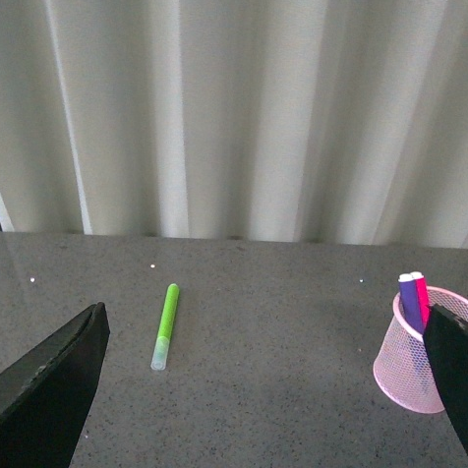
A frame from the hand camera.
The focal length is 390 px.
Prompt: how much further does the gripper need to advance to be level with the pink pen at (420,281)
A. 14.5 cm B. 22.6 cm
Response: B

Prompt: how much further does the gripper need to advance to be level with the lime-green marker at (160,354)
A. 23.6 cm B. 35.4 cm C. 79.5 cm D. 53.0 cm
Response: A

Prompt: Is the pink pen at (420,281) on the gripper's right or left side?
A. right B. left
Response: A

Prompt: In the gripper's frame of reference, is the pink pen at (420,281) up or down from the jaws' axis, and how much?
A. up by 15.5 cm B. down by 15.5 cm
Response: B

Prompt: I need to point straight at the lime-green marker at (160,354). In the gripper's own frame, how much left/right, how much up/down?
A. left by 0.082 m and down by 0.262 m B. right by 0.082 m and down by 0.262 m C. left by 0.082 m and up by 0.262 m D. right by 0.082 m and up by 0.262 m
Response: A

